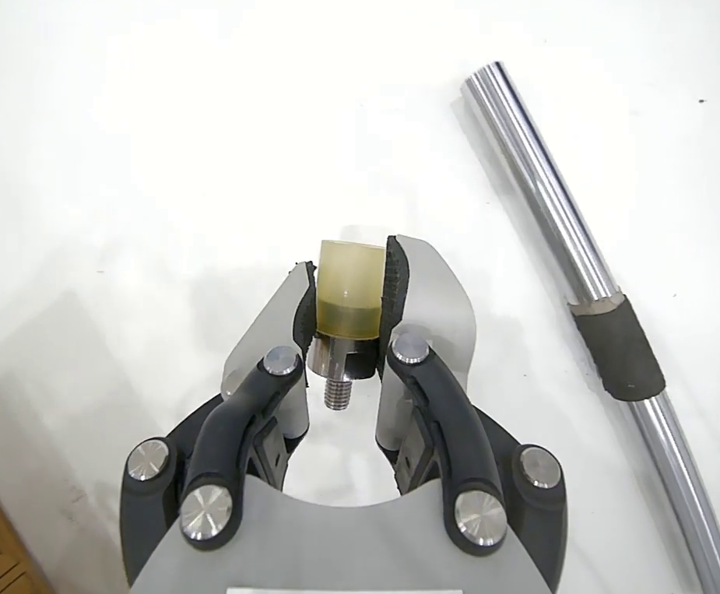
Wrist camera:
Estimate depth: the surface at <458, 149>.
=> about 0.127 metres
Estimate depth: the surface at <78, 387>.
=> about 0.170 metres
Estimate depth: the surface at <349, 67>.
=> about 0.130 metres
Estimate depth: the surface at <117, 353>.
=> about 0.164 metres
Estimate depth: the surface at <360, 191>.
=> about 0.135 metres
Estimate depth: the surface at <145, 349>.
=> about 0.162 metres
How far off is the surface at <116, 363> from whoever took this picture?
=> about 0.165 metres
